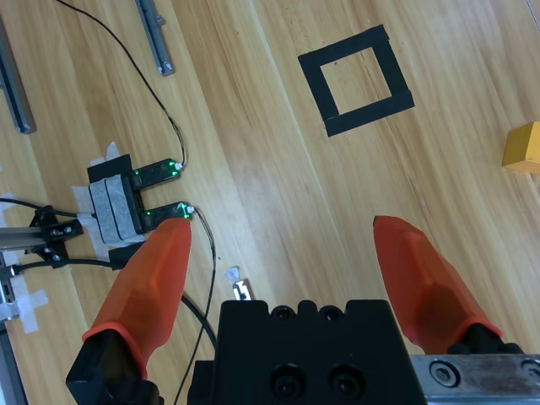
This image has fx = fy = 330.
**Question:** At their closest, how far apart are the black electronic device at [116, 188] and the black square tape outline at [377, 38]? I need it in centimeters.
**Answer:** 17 centimeters

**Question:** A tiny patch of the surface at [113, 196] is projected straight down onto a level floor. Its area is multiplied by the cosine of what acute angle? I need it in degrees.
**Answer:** 1 deg

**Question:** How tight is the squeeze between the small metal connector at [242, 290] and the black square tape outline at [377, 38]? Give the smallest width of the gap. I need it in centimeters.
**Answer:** 18 centimeters

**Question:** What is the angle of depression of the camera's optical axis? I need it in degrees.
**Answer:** 84 deg

